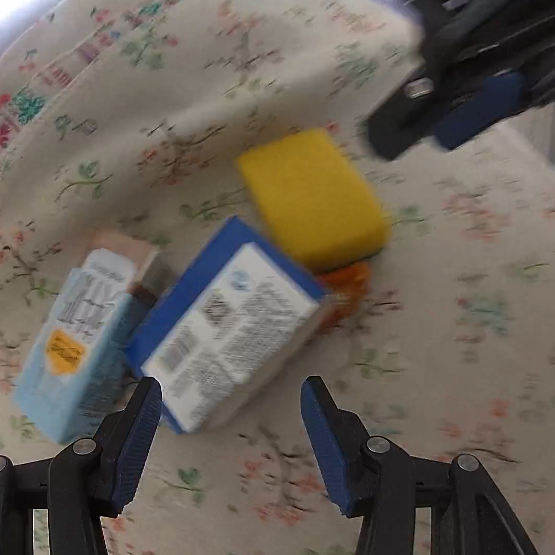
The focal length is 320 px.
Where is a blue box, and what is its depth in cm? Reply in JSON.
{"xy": [232, 332], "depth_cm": 12.5}
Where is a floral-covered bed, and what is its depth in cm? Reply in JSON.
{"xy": [502, 316], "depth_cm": 13.6}
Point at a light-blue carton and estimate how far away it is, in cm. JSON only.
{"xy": [82, 337], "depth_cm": 15.1}
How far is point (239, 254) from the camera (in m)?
0.129
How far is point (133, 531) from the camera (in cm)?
14.2
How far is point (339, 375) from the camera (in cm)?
15.1
